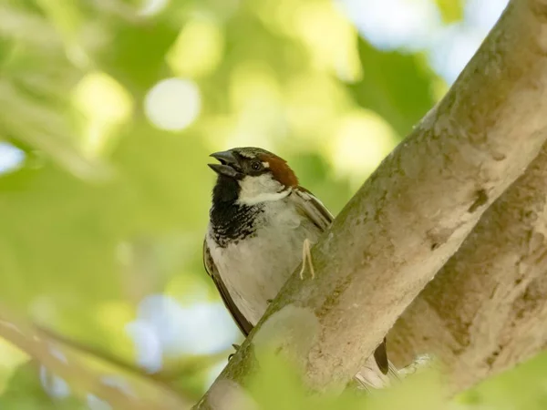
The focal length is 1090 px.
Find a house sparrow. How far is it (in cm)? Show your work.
Location: (263, 236)
Edges: (227, 150), (364, 384)
Span in the image = √((364 - 227)² + (384 - 150)²) = 271 px
True span ≈ 12.5 cm
Distance = focal length · true span / span in the image = 1090 · 12.5 / 271 = 50.3 cm
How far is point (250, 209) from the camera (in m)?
0.51
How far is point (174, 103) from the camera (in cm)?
56.2
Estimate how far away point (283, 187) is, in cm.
52.6
